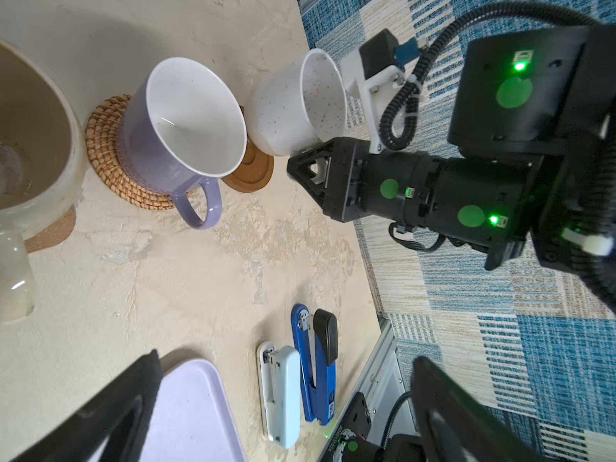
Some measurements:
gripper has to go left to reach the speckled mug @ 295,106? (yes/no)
No.
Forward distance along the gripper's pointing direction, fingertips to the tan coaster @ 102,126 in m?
0.181 metres.
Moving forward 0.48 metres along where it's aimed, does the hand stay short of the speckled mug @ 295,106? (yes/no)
No.
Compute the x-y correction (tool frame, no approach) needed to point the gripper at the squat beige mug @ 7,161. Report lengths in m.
Left 0.190 metres; up 0.043 metres.
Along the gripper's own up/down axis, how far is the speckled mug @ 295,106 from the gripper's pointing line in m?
Up 0.069 metres.
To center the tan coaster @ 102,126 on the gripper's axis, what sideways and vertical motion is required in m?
Left 0.158 metres; up 0.057 metres.
